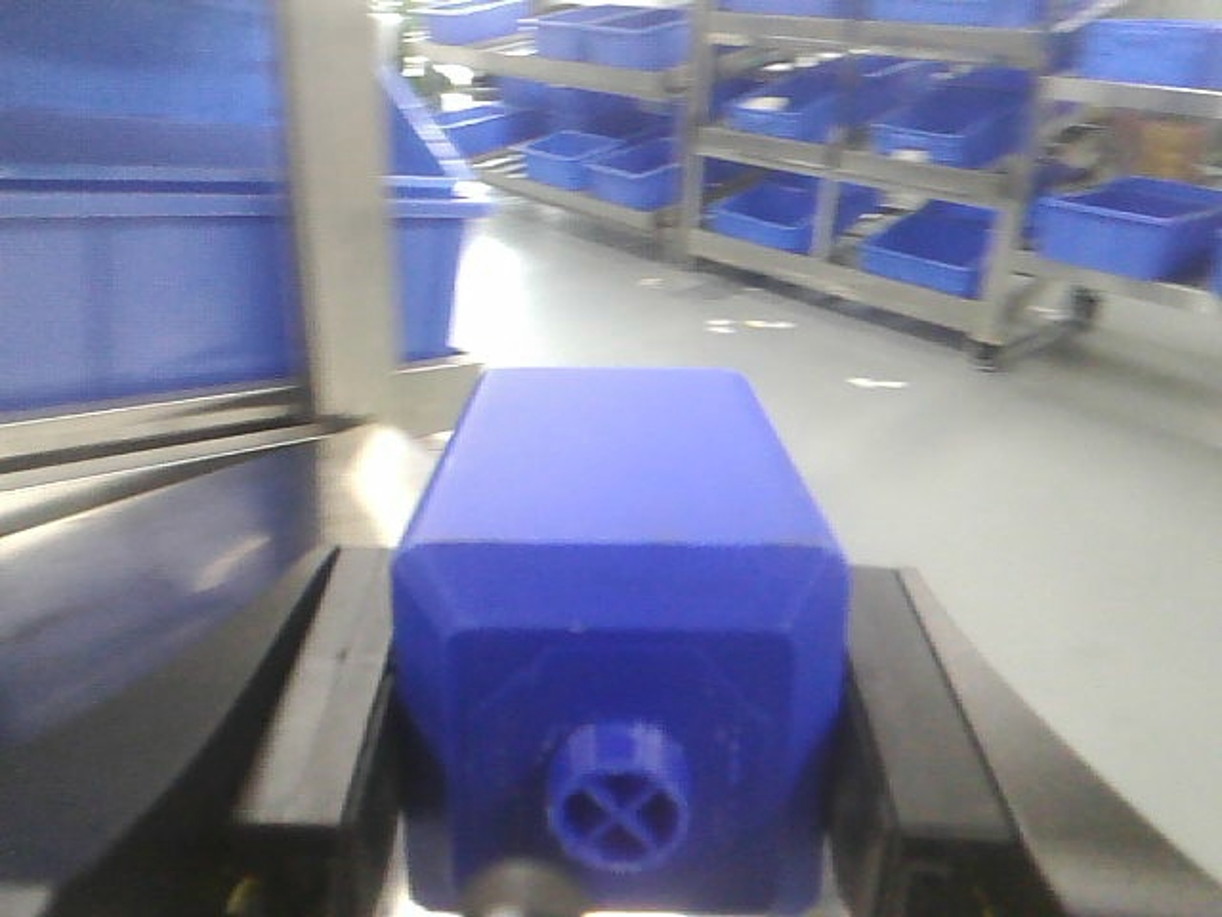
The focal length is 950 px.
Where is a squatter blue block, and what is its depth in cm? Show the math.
Position in the image: (621, 574)
Edges: (396, 633), (844, 645)
Size in the image = sqrt((844 - 396)^2 + (645 - 633)^2) = 448 px
Actual size: about 4.2 cm
Distance = focal length * actual size / size in the image = 950 * 4.2 / 448 = 8.9 cm
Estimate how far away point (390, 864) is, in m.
0.090
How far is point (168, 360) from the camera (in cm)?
70.8
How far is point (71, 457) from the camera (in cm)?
67.9
